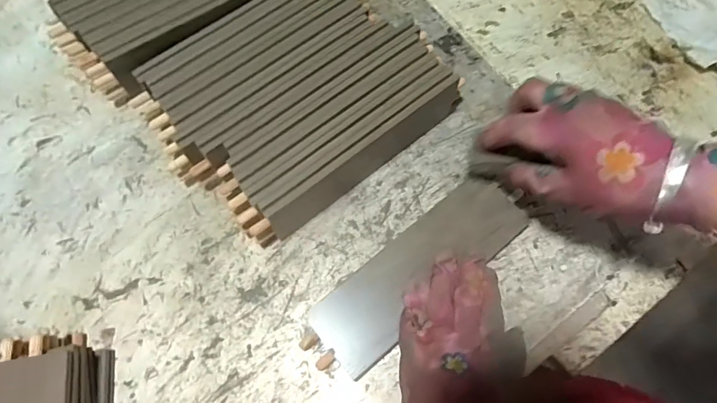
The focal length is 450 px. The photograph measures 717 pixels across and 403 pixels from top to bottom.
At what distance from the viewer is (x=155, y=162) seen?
431 millimetres

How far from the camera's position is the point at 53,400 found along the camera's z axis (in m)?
0.301

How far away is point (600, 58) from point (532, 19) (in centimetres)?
8.8

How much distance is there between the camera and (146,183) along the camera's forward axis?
42.3 centimetres

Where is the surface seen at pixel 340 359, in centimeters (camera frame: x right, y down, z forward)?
(-1.4, 12.5, 35.8)

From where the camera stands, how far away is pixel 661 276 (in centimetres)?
41.2

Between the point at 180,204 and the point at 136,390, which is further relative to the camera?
the point at 180,204

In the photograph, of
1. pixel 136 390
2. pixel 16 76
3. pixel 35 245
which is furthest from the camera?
pixel 16 76

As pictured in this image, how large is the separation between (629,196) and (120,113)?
44.7 cm

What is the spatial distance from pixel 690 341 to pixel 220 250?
1235mm

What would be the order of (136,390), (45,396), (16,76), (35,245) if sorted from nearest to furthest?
(45,396)
(136,390)
(35,245)
(16,76)

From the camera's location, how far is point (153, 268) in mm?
396

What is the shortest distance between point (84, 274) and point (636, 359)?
1.221m

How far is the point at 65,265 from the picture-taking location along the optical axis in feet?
1.301

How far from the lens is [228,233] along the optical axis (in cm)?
40.8

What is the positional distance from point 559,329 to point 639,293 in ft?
0.289

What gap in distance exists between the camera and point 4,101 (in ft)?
1.470

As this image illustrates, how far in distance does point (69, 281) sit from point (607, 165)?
0.431 metres

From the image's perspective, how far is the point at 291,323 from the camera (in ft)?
1.248

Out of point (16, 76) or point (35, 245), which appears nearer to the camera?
point (35, 245)

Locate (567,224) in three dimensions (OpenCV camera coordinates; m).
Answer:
(0.190, 0.021, 0.411)

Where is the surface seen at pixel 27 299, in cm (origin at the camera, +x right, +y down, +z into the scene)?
(-28.3, 8.4, 38.6)
